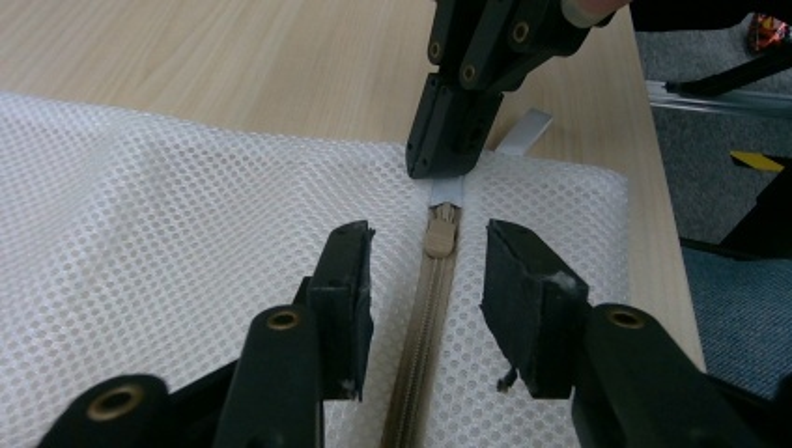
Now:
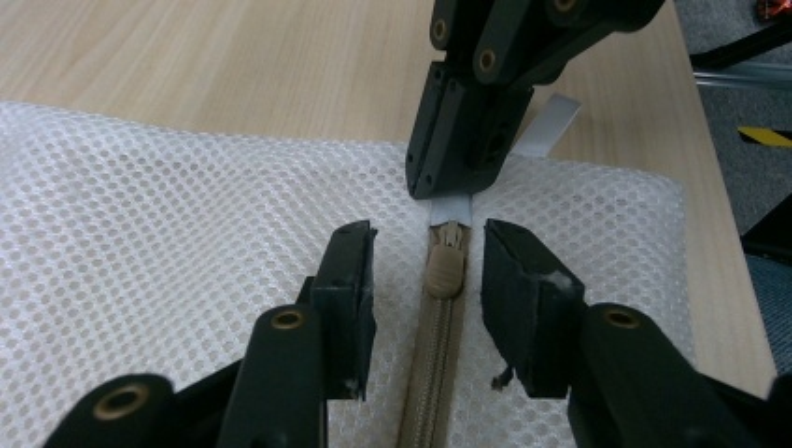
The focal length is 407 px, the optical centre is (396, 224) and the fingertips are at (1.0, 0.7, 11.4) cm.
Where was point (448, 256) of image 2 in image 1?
[443, 226]
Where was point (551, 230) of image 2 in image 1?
[524, 209]
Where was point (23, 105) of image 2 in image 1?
[114, 108]
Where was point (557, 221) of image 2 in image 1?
[528, 202]
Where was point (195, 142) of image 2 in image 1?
[247, 139]
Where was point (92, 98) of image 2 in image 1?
[162, 104]
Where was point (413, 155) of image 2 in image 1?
[413, 144]
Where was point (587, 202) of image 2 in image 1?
[551, 188]
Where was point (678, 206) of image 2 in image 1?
[624, 193]
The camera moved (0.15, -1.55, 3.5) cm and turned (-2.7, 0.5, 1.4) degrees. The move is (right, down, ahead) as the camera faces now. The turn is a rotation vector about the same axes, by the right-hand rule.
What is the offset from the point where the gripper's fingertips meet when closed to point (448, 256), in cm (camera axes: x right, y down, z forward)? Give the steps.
In image 1: (443, 226)
Lens distortion: small
Corrected for the turn = (443, 226) rotated by (2.7, -0.5, -1.4) degrees = (439, 206)
Disparity in y = 206 - 256 = -50 px
Pixels from centre = 206 - 224 = -18 px
Depth = (focal length * move down - pixels from centre * move ahead) / disparity = (407 * (-1.55) - (-18) * 3.5) / (-50) = (-630.85 - (-63)) / (-50) = -567.85 / (-50) = 11.4 cm
Right of the camera = (x - centre x) * depth / focal length = (448 - 396) * 11.4 / 407 = 1.5 cm
Down from the camera = (y - centre y) * depth / focal length = (256 - 224) * 11.4 / 407 = 0.9 cm
From the fingertips = (right, down, depth) - fingertips = (1.5, 0.9, 11.4) - (1.0, 0.7, 11.4) = (0.5, 0.2, 0.0) cm
Would the fingertips close on that exact spot? yes
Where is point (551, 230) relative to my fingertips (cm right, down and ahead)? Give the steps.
In image 1: (524, 209)
Lens distortion: small
Corrected for the turn = (524, 209) rotated by (2.7, -0.5, -1.4) degrees = (520, 187)
Disparity in y = 187 - 230 = -43 px
Pixels from centre = 187 - 224 = -37 px
Depth = (focal length * move down - pixels from centre * move ahead) / disparity = (407 * (-1.55) - (-37) * 3.5) / (-43) = (-630.85 - (-129.5)) / (-43) = -501.35 / (-43) = 11.7 cm
Right of the camera = (x - centre x) * depth / focal length = (551 - 396) * 11.7 / 407 = 4.5 cm
Down from the camera = (y - centre y) * depth / focal length = (230 - 224) * 11.7 / 407 = 0.2 cm
From the fingertips = (right, down, depth) - fingertips = (4.5, 0.2, 11.7) - (1.0, 0.7, 11.4) = (3.5, -0.5, 0.3) cm
Would the fingertips close on that exact spot? maybe
